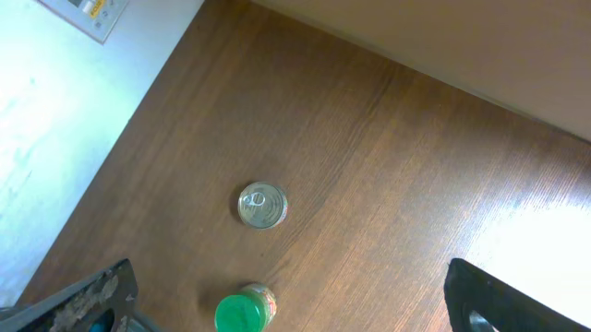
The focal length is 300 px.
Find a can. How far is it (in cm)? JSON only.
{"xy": [261, 199], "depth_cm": 47.6}
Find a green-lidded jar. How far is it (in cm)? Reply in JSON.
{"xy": [247, 309], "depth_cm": 39.9}
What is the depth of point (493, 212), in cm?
43.2
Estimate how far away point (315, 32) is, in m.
0.545
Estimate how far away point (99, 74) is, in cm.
50.0
